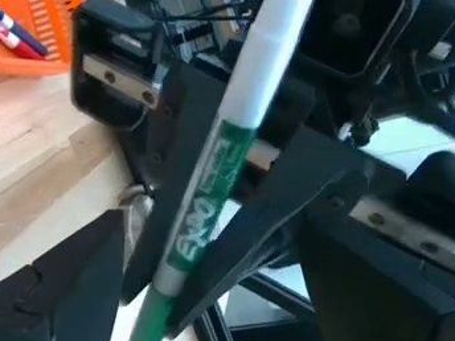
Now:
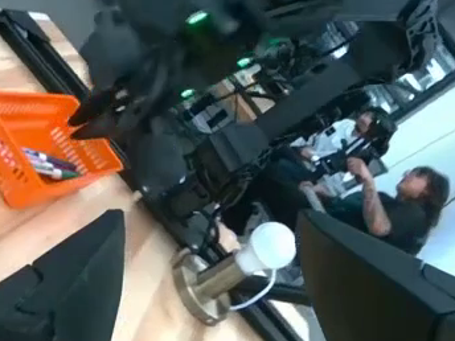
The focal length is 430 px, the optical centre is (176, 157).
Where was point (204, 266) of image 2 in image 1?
[151, 209]
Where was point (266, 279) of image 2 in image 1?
hidden
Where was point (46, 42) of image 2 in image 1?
out of view
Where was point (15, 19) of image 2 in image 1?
out of view
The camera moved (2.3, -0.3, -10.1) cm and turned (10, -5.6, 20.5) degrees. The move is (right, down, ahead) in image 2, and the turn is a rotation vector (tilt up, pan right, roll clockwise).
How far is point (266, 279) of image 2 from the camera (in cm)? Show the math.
In image 1: hidden, so can't triangulate
Depth by eye: about 60.7 cm
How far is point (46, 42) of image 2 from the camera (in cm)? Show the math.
In image 1: out of view, so can't triangulate
Depth by eye: about 65.4 cm
